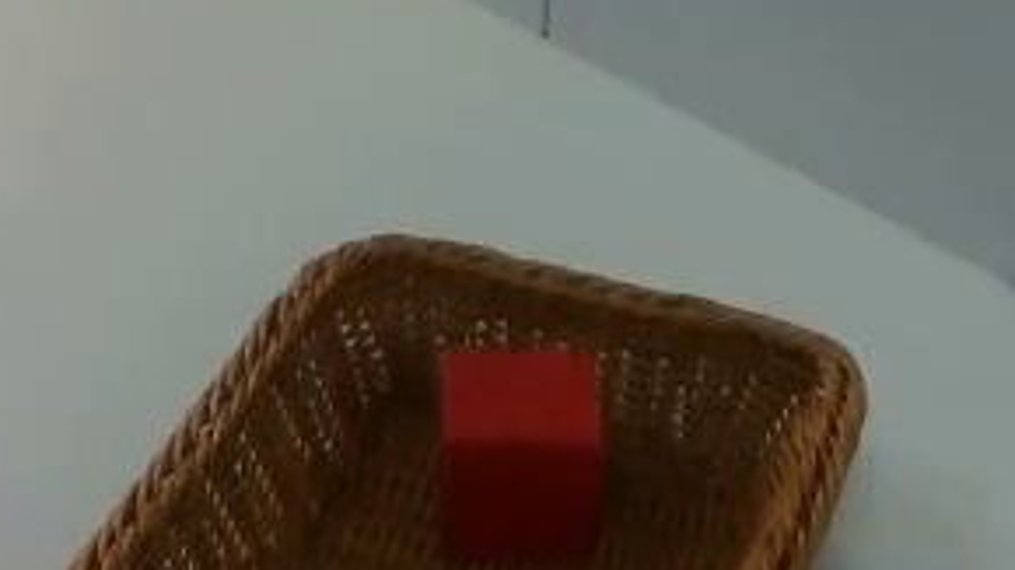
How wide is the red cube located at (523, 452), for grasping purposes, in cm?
5cm.
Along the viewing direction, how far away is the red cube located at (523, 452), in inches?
26in.
